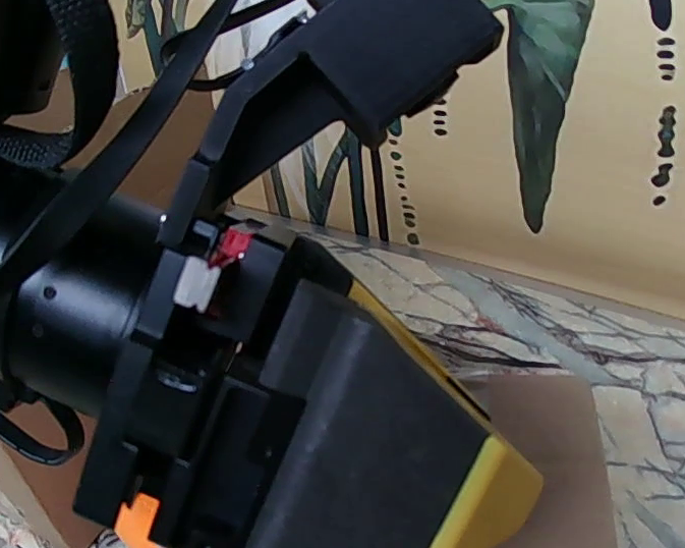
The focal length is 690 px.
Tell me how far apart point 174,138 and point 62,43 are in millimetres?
251

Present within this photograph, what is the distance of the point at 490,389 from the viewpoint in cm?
23.7

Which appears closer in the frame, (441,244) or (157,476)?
(157,476)

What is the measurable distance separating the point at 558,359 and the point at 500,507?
0.361 metres

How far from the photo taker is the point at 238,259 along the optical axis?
14.2 centimetres

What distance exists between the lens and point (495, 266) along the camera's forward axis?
60.6 cm

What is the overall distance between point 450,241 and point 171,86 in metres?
0.493

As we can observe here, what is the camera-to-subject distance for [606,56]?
1.476 ft

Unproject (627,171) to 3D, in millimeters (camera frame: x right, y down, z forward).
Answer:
(216, -80, 486)

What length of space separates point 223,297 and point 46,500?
10.86 inches

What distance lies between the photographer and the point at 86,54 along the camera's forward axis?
14.2cm

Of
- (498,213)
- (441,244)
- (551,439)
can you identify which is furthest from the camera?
(441,244)

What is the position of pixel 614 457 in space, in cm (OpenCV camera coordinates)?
(17.1, 11.5, 39.6)

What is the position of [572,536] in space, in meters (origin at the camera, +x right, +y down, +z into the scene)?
(0.066, 0.075, 0.178)

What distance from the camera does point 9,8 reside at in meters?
0.133

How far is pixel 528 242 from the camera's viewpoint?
1.880 ft

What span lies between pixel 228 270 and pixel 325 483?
4.7 cm

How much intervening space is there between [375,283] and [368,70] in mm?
439

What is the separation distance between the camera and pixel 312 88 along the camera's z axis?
6.22 inches

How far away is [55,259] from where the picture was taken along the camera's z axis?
0.144 m

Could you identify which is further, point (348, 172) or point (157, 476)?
point (348, 172)

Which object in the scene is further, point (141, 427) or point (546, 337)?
point (546, 337)

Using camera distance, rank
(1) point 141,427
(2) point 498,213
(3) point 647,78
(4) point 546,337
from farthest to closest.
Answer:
(2) point 498,213, (4) point 546,337, (3) point 647,78, (1) point 141,427
